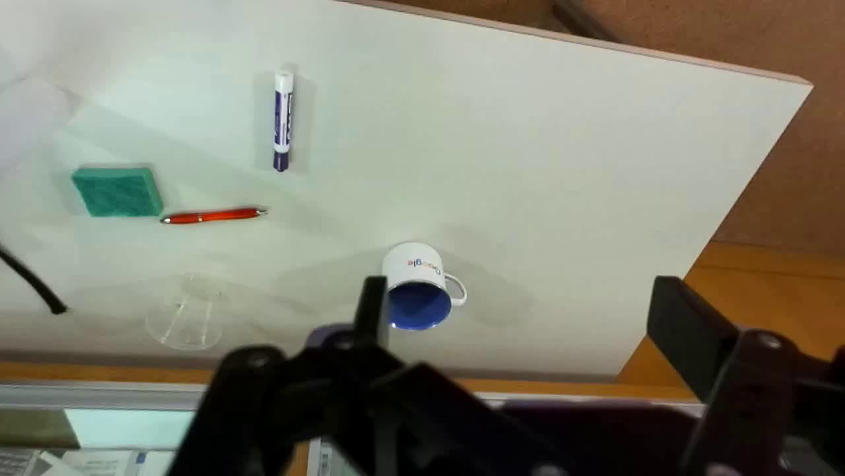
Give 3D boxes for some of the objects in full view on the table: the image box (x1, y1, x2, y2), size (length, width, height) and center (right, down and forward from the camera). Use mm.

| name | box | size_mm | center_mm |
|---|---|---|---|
| blue whiteboard marker | [273, 71, 294, 172] | [119, 18, 17] | [-159, -131, 555] |

